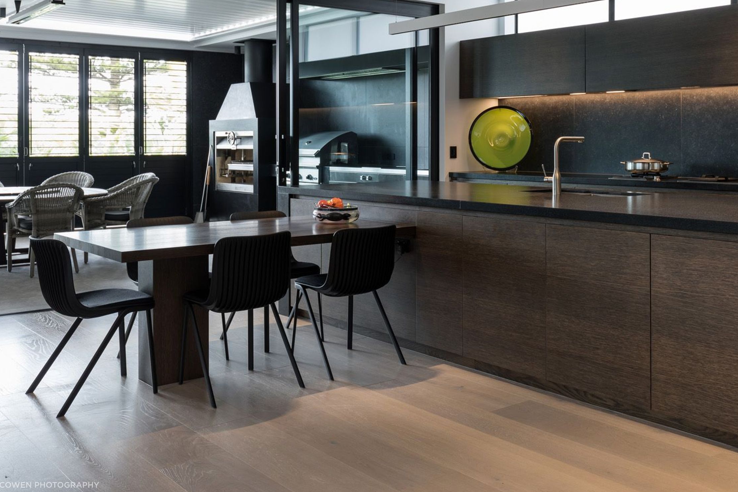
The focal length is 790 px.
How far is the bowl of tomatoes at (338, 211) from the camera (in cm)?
420.7
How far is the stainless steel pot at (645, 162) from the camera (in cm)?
542.2
